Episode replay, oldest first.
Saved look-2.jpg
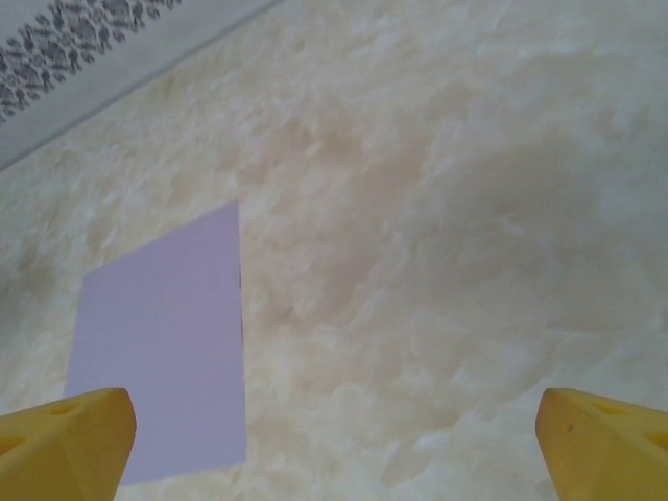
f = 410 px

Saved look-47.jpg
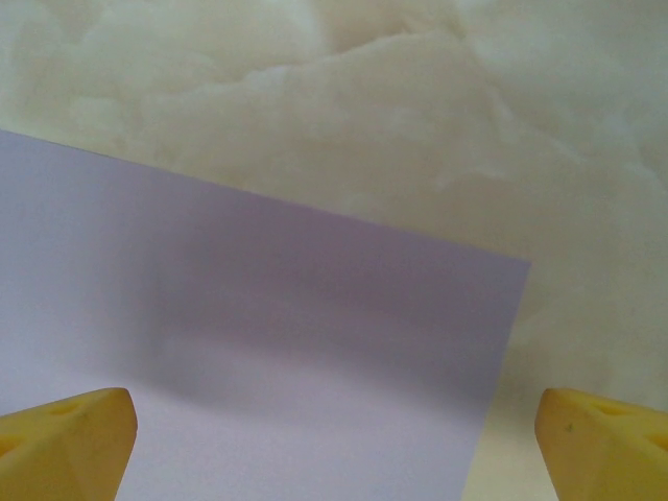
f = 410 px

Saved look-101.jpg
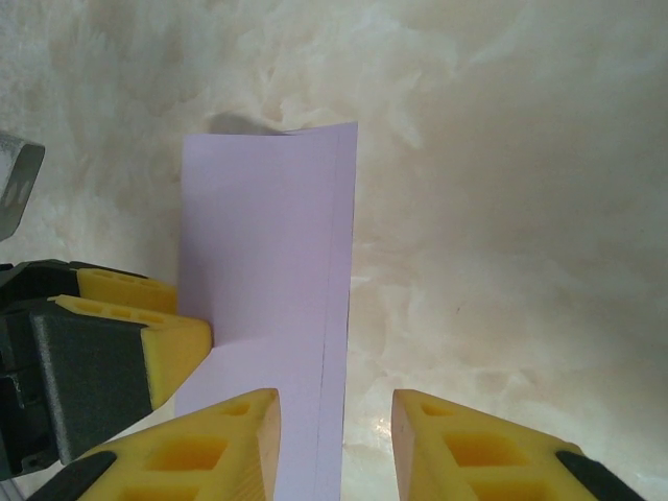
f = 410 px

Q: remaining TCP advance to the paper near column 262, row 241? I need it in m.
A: 0.104 meters more.
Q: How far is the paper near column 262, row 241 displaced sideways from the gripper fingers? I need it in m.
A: Just about 0.033 meters to the left.
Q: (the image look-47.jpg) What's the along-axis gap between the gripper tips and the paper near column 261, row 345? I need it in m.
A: 0.019 meters in the pointing direction.
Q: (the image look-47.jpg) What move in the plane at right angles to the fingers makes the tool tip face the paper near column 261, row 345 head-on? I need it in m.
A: It needs 0.020 meters to the left and 0.004 meters up.
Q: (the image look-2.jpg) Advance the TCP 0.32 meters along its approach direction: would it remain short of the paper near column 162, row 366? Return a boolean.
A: false
